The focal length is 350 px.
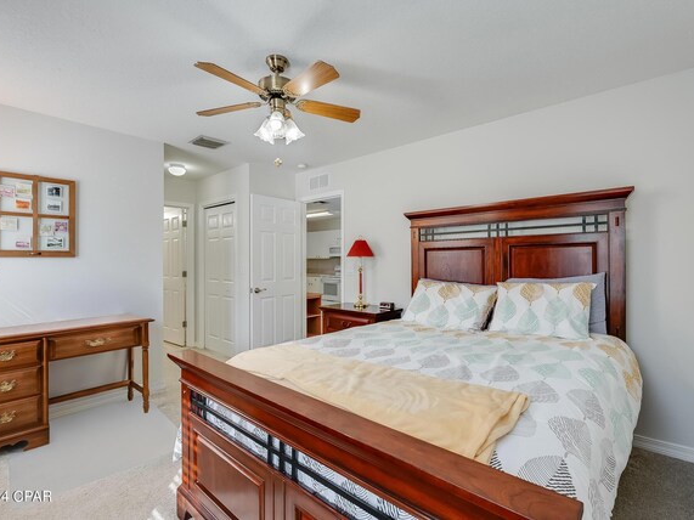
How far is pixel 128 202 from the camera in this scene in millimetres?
3464

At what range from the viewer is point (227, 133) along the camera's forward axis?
3.42 metres

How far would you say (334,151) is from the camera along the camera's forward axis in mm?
3989

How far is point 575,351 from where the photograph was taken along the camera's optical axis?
1.90 meters

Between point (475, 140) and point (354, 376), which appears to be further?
point (475, 140)

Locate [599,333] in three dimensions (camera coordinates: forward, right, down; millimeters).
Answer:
(2410, 1739, 505)

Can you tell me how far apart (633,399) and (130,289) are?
3951 mm

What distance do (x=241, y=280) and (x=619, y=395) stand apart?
12.8 ft

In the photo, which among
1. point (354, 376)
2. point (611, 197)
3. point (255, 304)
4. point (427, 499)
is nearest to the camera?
point (427, 499)

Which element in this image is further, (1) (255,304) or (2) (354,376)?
(1) (255,304)

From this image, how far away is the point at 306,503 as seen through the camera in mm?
1131

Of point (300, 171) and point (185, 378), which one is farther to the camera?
point (300, 171)

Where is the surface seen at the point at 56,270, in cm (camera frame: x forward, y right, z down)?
(305, -247, 9)

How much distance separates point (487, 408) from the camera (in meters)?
1.15

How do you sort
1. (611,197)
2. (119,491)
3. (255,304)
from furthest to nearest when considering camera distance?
1. (255,304)
2. (611,197)
3. (119,491)

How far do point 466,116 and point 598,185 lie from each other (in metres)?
1.17

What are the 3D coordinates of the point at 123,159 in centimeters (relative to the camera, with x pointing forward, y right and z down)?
(344, -214, -96)

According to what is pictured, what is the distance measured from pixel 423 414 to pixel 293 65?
2.12 m

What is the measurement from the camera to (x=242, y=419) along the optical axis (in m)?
1.42

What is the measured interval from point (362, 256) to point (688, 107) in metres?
2.85

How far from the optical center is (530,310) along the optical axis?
94.6 inches

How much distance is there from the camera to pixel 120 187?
3.42 metres

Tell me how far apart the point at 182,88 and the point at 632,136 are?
3221mm
